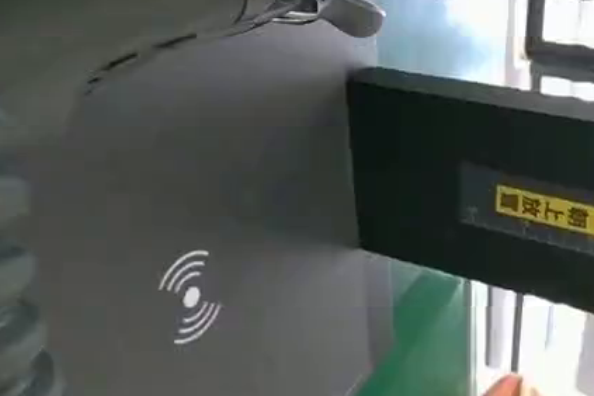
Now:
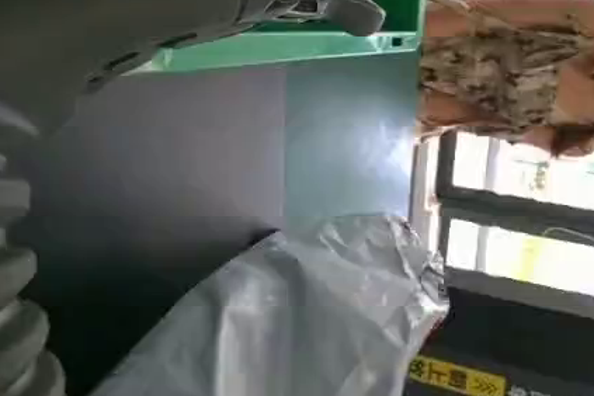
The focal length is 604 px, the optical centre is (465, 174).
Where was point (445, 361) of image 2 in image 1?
[564, 199]
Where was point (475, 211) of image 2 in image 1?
[567, 67]
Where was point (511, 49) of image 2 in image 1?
out of view
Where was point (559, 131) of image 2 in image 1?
out of view
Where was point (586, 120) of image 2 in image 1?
out of view
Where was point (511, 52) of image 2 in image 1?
out of view
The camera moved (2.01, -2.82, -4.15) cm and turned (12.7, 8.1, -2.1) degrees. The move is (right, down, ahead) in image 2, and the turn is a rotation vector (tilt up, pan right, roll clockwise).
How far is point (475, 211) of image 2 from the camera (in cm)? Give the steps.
Match in image 1: (567, 67)
Lens distortion: small
Corrected for the turn = (567, 67) rotated by (-12.7, -8.1, 2.1) degrees = (481, 205)
Disparity in x = 481 − 475 = 6 px, too small to triangulate
Estimated depth ≈ 249.6 cm
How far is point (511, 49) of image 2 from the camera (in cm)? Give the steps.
Match in image 1: out of view, so can't triangulate
Estimated depth ≈ 113.1 cm
